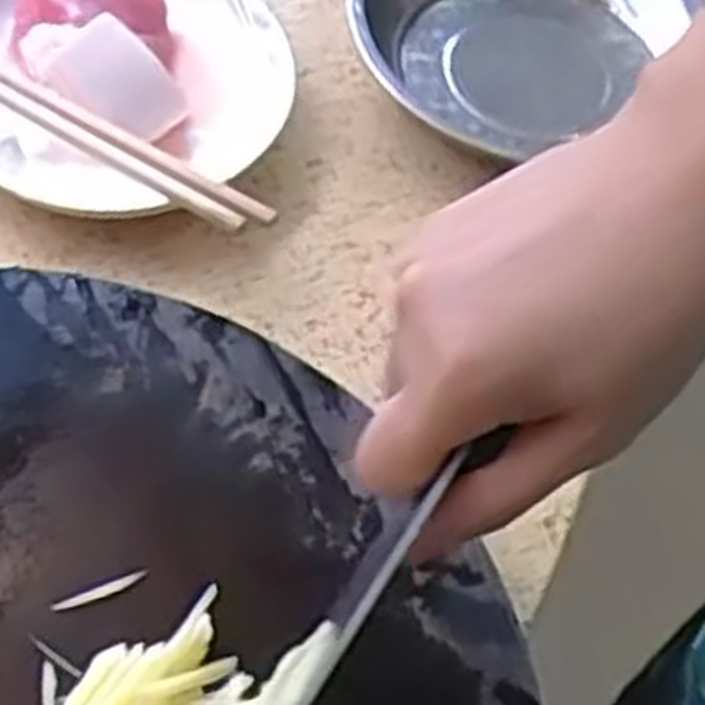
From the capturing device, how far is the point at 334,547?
17.47 inches

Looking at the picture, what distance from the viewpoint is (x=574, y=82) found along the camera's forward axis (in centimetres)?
66.6

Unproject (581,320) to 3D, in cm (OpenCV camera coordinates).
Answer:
(5.4, -0.7, 30.9)

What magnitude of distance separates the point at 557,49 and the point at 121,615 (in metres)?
0.41

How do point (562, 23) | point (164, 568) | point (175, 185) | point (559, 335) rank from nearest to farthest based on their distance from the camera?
point (559, 335) → point (164, 568) → point (175, 185) → point (562, 23)

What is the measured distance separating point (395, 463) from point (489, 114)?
1.159ft

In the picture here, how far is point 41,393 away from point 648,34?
396 millimetres

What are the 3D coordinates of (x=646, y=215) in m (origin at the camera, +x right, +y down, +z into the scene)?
(0.069, -0.033, 0.314)

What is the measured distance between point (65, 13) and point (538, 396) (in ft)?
1.26

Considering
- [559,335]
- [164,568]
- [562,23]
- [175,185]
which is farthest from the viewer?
[562,23]

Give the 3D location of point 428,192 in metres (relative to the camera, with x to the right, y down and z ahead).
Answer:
(0.035, -0.076, 0.611)

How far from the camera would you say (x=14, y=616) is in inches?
16.03

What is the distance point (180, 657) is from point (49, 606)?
0.06m

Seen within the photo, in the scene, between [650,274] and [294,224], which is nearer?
[650,274]

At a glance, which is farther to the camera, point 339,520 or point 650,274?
point 339,520

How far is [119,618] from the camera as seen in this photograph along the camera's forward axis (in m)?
0.42

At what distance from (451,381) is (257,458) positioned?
16.6cm

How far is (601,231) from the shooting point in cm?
31.5

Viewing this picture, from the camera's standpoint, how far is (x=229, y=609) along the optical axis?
426mm

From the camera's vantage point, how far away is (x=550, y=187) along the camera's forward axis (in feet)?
1.10

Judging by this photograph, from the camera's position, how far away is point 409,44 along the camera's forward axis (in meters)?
0.66

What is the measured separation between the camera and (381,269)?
22.62 inches

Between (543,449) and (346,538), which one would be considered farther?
(346,538)
